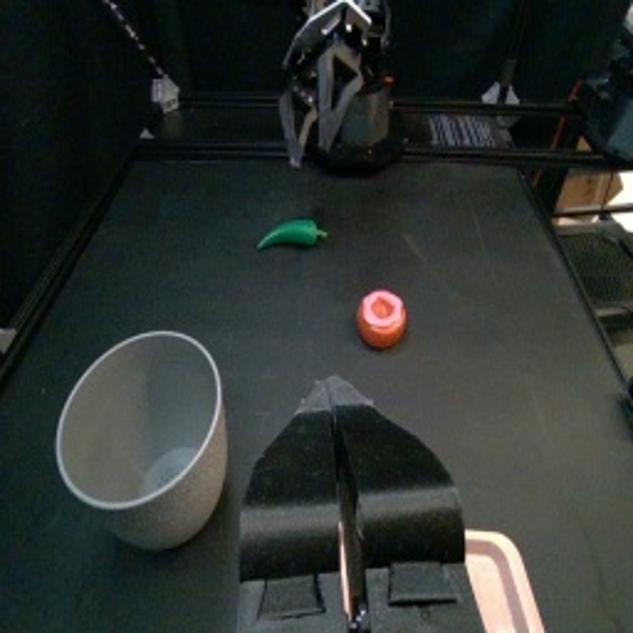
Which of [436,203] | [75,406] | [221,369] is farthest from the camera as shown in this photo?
[436,203]

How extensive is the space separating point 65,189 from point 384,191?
1.679 ft

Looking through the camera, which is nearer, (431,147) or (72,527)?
(72,527)

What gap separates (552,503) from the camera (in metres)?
0.356

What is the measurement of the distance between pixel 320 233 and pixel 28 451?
40.5 centimetres

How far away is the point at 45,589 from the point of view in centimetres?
32.9

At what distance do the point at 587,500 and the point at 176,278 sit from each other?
520mm

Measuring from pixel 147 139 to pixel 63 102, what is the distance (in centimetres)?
17.3

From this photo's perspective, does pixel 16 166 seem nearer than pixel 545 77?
Yes

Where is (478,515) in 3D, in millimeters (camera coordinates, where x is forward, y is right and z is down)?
(353, 149, 138)

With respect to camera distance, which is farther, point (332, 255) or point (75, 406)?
point (332, 255)

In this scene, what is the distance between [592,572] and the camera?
0.322 metres

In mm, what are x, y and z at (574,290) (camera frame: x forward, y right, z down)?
(511, 344, -24)

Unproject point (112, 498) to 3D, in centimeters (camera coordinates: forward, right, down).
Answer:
(33.3, -17.7, 11.9)

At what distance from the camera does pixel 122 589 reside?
0.327 metres

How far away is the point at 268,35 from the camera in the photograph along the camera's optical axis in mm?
848

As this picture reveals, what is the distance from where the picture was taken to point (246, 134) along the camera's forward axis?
79.0 centimetres

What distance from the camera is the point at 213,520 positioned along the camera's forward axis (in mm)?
358

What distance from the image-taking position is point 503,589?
31.6 cm

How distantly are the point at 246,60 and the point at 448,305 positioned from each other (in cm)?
65.6

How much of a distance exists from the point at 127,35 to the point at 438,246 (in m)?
0.643

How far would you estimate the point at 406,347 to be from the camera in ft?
1.530

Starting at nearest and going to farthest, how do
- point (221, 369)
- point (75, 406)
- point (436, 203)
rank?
point (75, 406) → point (221, 369) → point (436, 203)
